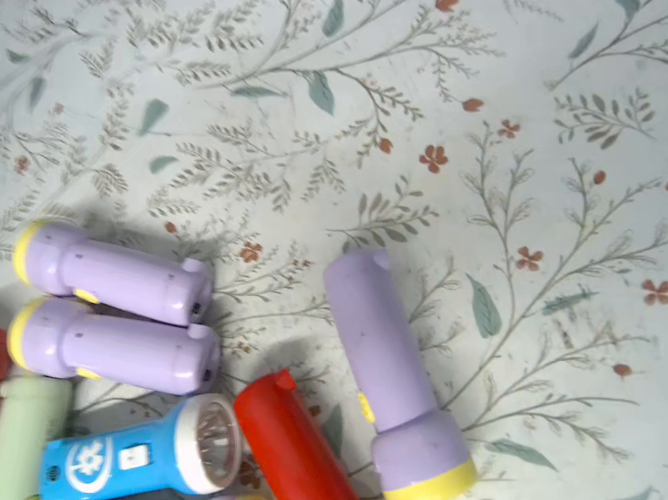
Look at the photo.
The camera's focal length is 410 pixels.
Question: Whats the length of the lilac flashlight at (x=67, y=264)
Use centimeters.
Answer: 12.5 cm

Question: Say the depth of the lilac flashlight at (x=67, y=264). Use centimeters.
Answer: 25.8 cm

